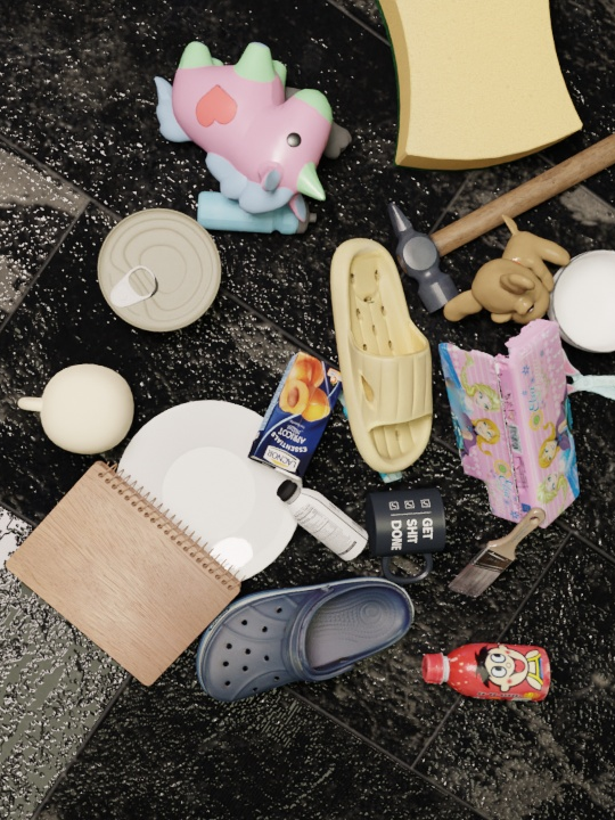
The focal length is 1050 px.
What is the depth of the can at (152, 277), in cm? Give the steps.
Edges: (97, 269), (221, 269)
Actual span across the view ≈ 13.4 cm
Apparent span = 221 - 97 = 124 px
Distance = focal length * actual span / apparent span = 1050 * 13.4 / 124 = 113.5 cm
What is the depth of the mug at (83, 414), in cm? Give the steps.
Edges: (17, 405), (134, 405)
Actual span across the view ≈ 12.4 cm
Apparent span = 134 - 17 = 117 px
Distance = focal length * actual span / apparent span = 1050 * 12.4 / 117 = 111.3 cm
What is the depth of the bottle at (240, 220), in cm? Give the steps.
Edges: (197, 215), (305, 222)
Actual span across the view ≈ 11.9 cm
Apparent span = sqrt((305 - 197)^2 + (222 - 215)^2) = 108 px
Distance = focal length * actual span / apparent span = 1050 * 11.9 / 108 = 115.7 cm
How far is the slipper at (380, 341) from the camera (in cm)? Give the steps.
Edges: (368, 239), (394, 474)
Actual span across the view ≈ 25.8 cm
Apparent span = sqrt((394 - 368)^2 + (474 - 239)^2) = 236 px
Distance = focal length * actual span / apparent span = 1050 * 25.8 / 236 = 114.8 cm
